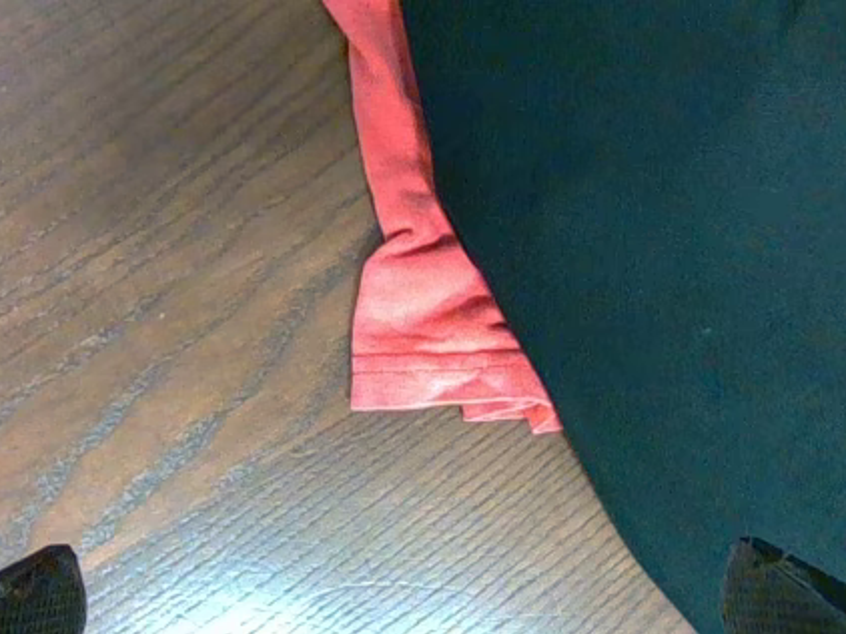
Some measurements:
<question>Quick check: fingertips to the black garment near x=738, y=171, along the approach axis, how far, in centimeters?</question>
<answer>17.6 centimeters</answer>
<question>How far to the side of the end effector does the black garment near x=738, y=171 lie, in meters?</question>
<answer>Right: 0.125 meters</answer>
